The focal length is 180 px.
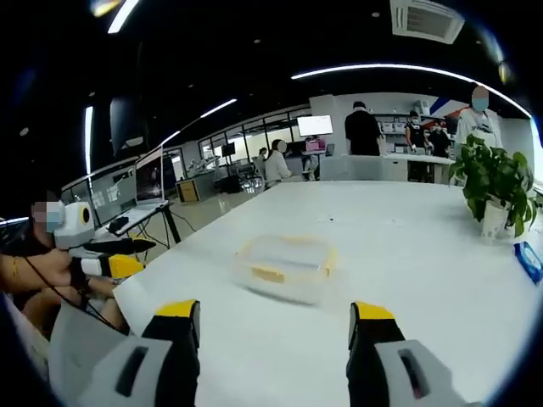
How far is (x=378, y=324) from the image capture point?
0.067 metres

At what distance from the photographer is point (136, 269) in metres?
0.179

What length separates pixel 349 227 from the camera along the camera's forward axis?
1.624 ft

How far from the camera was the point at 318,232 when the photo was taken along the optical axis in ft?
1.659

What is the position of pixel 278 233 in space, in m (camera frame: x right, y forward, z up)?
(0.019, 0.543, -0.049)

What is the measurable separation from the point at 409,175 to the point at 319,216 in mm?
2460

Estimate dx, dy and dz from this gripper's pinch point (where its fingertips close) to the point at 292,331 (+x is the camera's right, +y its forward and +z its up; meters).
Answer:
(0.018, 0.099, -0.116)

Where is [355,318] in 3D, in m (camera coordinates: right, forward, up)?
(0.045, 0.078, -0.055)

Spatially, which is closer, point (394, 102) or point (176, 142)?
point (394, 102)

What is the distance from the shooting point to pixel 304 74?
8.573 ft

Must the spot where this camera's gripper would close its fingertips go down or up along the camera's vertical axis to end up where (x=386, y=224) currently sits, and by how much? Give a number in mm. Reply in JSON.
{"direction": "up", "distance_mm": 35}

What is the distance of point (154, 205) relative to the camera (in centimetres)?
62.5

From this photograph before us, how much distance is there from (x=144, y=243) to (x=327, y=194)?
2.581ft

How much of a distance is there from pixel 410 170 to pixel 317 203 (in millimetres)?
2378

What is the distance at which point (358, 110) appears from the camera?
63.61 inches

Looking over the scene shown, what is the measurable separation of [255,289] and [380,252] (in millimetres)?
292

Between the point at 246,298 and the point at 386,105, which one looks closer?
the point at 246,298

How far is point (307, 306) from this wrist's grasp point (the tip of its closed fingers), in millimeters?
177

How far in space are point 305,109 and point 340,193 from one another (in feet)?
12.545

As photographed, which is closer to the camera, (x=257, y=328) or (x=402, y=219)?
(x=257, y=328)

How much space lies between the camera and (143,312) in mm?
277

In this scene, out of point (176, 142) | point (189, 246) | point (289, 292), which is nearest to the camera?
point (289, 292)

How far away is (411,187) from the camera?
29.56 inches

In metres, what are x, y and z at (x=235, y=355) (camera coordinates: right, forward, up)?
(-0.053, 0.195, -0.198)

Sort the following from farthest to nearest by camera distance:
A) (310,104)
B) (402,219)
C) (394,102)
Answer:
1. (310,104)
2. (394,102)
3. (402,219)

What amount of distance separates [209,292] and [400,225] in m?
0.541

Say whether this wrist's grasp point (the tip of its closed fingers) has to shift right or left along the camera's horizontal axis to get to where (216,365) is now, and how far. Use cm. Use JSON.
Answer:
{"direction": "left", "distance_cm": 9.0}
